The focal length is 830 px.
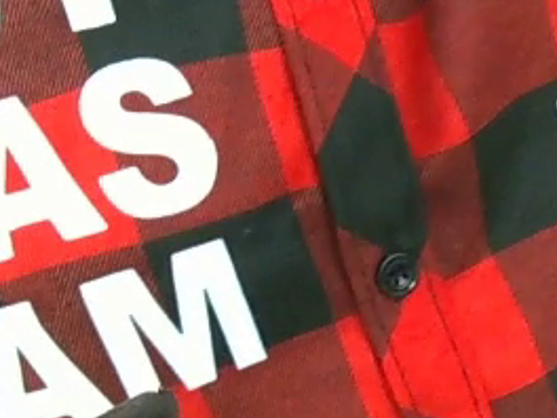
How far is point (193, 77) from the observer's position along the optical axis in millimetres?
219

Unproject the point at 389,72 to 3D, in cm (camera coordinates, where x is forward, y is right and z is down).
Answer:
(22.0, 2.9, -3.5)

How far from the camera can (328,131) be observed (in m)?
0.219

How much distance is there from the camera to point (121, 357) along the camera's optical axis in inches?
8.62

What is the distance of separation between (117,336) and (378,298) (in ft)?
0.223

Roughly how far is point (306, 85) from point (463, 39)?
4.3cm

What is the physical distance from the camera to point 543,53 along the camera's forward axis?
0.222 metres

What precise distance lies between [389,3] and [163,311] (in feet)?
0.324

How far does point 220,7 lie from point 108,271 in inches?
2.82

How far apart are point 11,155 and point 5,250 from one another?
23 millimetres

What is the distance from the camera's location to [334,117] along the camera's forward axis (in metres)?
0.219

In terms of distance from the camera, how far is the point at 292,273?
222 mm

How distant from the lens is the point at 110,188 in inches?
8.57

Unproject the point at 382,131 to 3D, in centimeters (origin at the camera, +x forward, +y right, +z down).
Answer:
(22.0, 2.8, -2.0)

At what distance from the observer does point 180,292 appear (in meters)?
0.219

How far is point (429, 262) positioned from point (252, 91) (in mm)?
64

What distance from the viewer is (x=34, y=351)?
0.715 feet

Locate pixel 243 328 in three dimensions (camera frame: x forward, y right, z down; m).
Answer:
(0.221, -0.009, 0.032)
